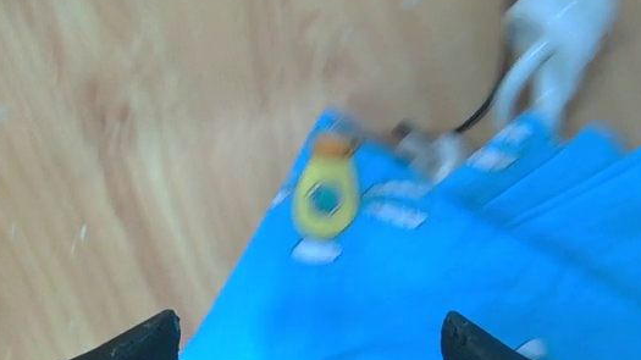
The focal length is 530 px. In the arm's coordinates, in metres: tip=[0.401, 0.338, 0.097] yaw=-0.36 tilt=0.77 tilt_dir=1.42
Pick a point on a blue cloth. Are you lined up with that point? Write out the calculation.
Blue cloth: at (573, 249)
Going straight down, the gripper lands at: (336, 294)
Offset right in the picture ≈ 0.080 m
Offset up in the picture ≈ 0.017 m
Picture right, in the arm's axes = (cos(yaw), sin(yaw)) = (cos(-0.36), sin(-0.36)) = (0.936, -0.352)
Picture up, in the arm's axes = (-sin(yaw), cos(yaw)) = (0.352, 0.936)
Move = offset right × picture right + offset up × picture up = 0.080 × (0.936, -0.352) + 0.017 × (0.352, 0.936) = (0.081, -0.012) m
New position = tip + move = (0.401, 0.338) + (0.081, -0.012) = (0.482, 0.326) m
Distance to move = √(0.081² + (-0.012)²) = 0.082 m
Lined up (within 0.02 m)? 0.082 ≥ 0.02, so no
